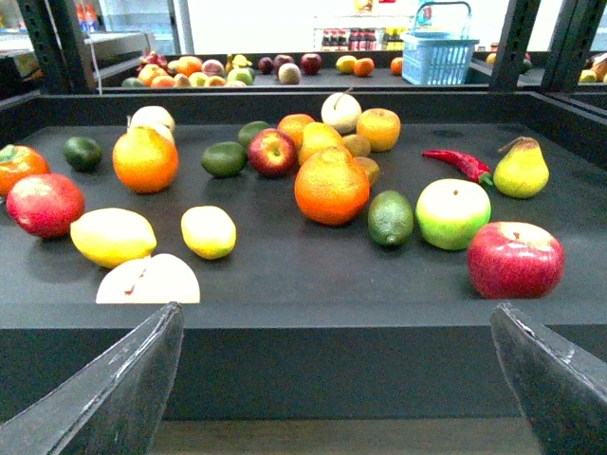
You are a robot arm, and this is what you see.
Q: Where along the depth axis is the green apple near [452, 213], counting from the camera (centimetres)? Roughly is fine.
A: 44 cm
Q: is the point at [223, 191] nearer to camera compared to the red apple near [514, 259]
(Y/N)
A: N
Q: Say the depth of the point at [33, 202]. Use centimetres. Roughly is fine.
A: 45 cm
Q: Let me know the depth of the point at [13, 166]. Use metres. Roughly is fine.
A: 0.55 m
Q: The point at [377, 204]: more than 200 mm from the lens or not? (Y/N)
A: Y
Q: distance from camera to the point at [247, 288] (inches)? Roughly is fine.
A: 16 in
